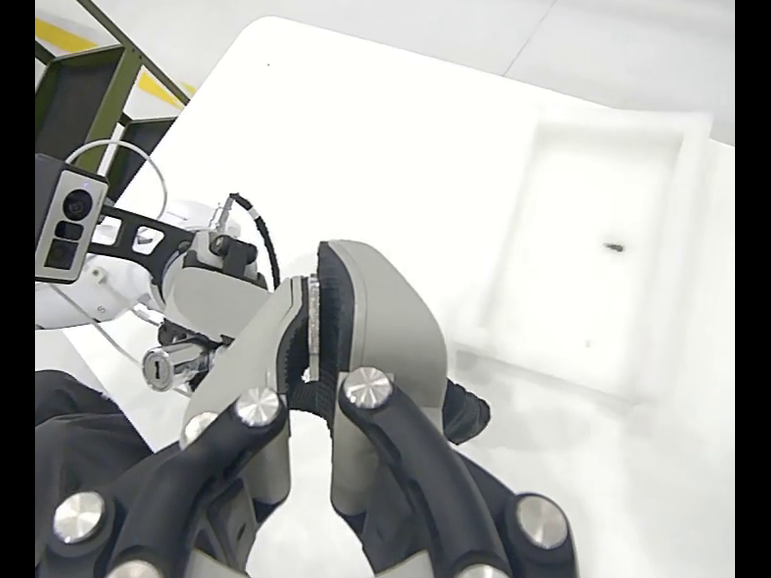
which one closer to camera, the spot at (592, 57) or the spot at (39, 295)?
spot at (39, 295)
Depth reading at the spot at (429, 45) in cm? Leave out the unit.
134
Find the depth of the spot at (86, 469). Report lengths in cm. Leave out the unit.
77
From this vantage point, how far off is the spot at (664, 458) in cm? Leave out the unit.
39
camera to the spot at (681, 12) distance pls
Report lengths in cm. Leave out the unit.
116
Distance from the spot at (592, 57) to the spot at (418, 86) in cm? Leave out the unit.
85
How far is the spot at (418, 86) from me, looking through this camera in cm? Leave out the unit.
57
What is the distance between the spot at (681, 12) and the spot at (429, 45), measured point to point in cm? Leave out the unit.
63
